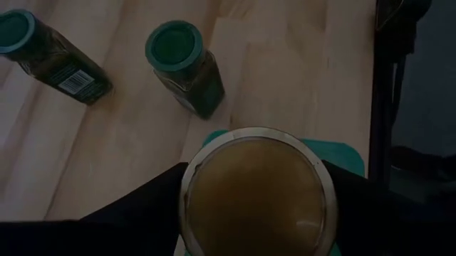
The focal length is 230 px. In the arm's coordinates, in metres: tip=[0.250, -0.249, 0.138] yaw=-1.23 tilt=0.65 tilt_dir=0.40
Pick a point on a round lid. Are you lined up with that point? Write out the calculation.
Round lid: at (16, 20)
Going straight down, the gripper lands at: (250, 170)
Offset right in the picture ≈ -0.200 m
Offset up in the picture ≈ 0.139 m
Picture right, in the arm's axes = (cos(yaw), sin(yaw)) = (cos(-1.23), sin(-1.23)) = (0.334, -0.942)
Picture up, in the arm's axes = (-sin(yaw), cos(yaw)) = (0.942, 0.334)
Move = offset right * picture right + offset up * picture up = -0.200 * (0.334, -0.942) + 0.139 * (0.942, 0.334) = (0.064, 0.235) m
Target = tip + move = (0.250, -0.249) + (0.064, 0.235) = (0.314, -0.014) m
Length of the move = sqrt(0.064^2 + 0.235^2) = 0.244 m
Lined up (within 0.02 m)? 0.244 >= 0.02, so no
